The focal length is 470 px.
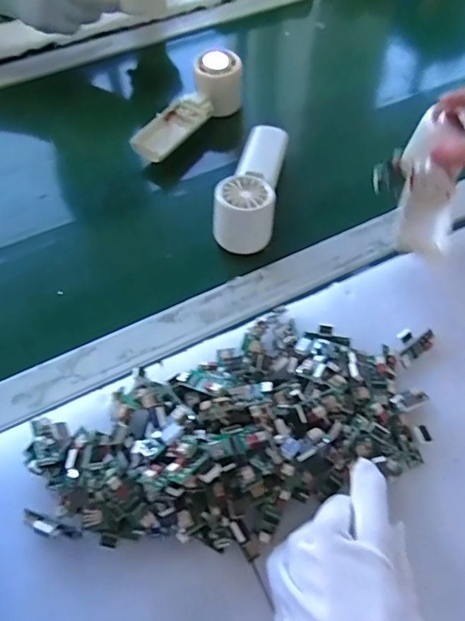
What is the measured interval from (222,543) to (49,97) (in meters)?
0.819

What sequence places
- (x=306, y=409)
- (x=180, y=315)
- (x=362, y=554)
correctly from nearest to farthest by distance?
(x=362, y=554) → (x=306, y=409) → (x=180, y=315)

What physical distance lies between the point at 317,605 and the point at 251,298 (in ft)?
0.839

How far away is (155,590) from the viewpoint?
0.978 ft

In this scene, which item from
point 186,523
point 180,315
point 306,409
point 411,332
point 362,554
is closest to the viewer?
point 362,554

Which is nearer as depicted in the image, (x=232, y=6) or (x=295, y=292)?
(x=295, y=292)

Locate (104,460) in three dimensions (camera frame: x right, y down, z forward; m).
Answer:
(-0.085, 0.100, 0.313)

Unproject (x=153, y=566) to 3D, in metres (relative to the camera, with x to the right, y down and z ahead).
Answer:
(-0.051, 0.165, 0.302)

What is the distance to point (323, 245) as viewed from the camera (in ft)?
1.496

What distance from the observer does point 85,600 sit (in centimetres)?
29.5

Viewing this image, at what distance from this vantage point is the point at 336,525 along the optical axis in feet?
0.843

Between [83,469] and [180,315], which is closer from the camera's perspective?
[83,469]

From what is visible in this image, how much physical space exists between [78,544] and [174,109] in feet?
1.494

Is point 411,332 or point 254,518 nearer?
point 254,518

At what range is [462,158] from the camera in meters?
0.397

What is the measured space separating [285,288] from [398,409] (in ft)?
0.507

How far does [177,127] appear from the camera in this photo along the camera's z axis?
0.533 metres

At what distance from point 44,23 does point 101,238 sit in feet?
1.717

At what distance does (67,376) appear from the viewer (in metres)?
0.395

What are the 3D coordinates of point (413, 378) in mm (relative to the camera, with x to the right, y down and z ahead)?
(138, 52, 358)

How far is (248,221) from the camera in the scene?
1.434 feet

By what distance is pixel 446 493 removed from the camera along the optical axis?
326 mm

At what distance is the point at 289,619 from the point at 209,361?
172 millimetres
